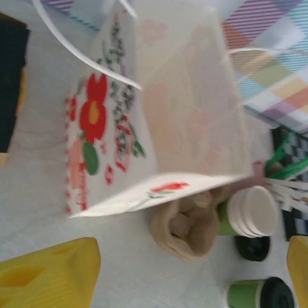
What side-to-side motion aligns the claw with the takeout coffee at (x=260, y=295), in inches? Roughly 4.8 inches to the right.
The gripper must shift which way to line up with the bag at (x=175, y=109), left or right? left
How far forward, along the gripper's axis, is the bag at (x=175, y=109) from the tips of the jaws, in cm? About 28.8 centimeters, forward only.
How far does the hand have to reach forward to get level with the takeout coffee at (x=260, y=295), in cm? 21.7 centimeters.
